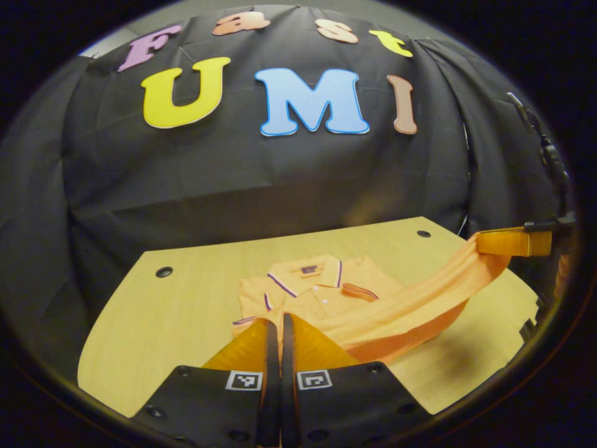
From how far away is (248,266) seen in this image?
0.472 meters

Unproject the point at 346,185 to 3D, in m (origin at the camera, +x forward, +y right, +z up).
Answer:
(0.636, 0.159, 0.143)

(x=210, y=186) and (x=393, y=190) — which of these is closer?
(x=210, y=186)

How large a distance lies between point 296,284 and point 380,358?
26.2 centimetres

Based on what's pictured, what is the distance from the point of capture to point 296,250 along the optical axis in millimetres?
542

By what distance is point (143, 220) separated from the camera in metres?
0.529

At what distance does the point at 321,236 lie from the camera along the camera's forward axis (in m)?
0.616

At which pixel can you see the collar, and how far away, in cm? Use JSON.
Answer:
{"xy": [308, 274], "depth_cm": 43.7}

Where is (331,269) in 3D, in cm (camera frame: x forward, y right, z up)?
(44.5, 7.7, -11.7)

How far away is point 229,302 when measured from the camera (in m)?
0.354

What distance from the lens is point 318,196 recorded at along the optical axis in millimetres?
634

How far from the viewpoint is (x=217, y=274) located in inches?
17.27

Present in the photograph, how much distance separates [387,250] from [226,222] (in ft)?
1.620

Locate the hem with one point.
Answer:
(415, 305)

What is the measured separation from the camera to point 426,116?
1.767 ft

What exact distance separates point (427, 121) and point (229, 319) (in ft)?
3.048

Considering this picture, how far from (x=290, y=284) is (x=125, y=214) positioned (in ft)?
2.053

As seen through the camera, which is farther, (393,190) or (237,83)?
(393,190)

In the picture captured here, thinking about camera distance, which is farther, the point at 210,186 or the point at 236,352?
the point at 210,186
